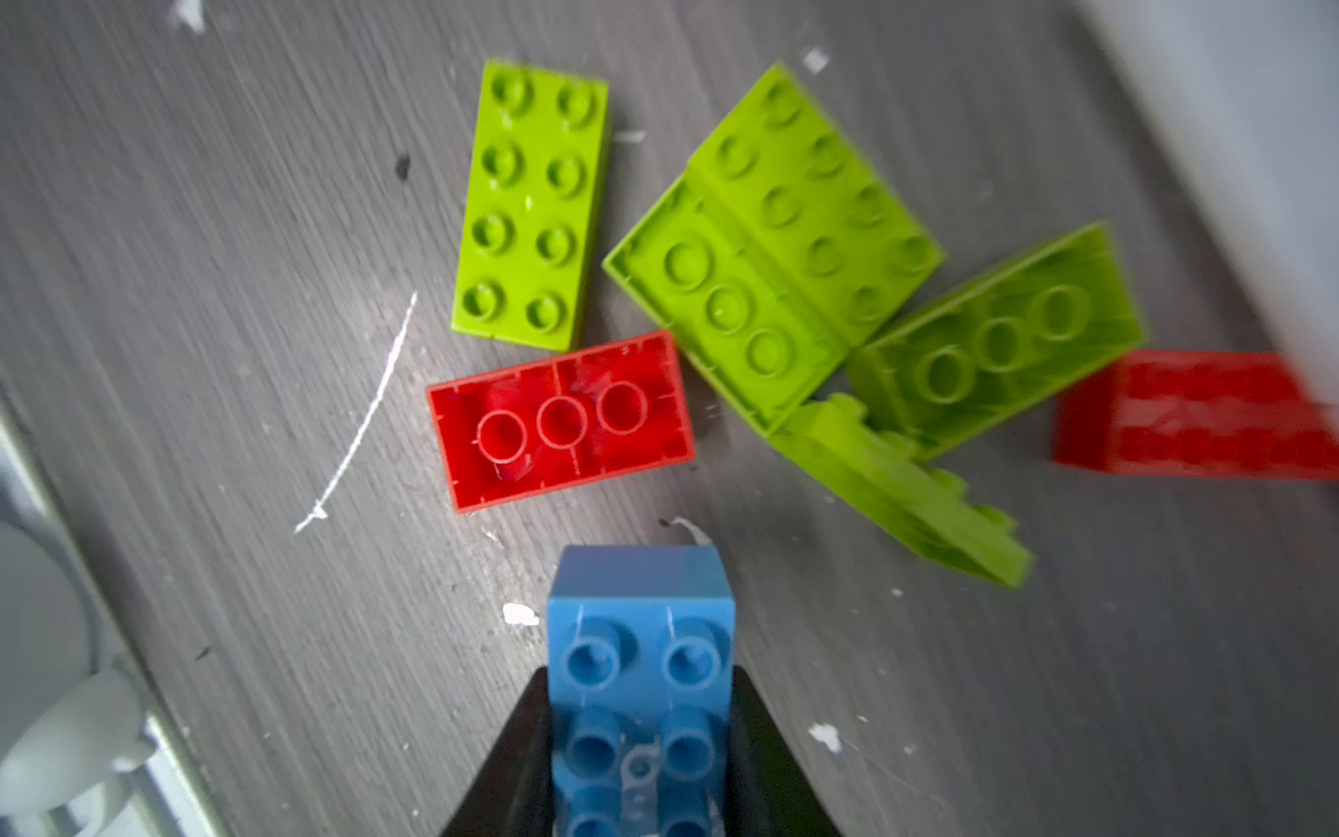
How wide must the gripper open to fit around the lime green studded plastic brick @ x=541, y=132?
=> 3 centimetres
how far between the green lego @ x=858, y=460 and the lime green studded plastic brick @ x=541, y=132
(A) 17 centimetres
(B) 40 centimetres
(C) 26 centimetres
(D) 11 centimetres
=> D
